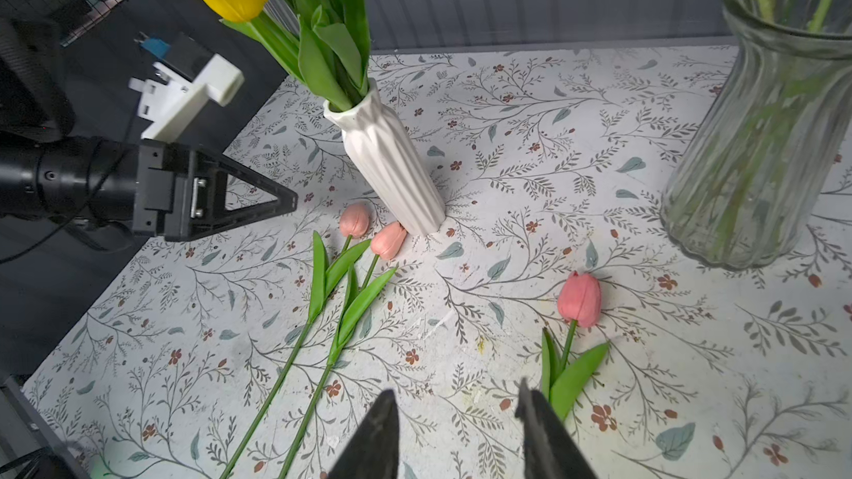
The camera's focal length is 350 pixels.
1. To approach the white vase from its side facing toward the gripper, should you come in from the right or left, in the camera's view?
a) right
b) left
a
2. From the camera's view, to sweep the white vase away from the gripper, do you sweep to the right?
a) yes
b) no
b
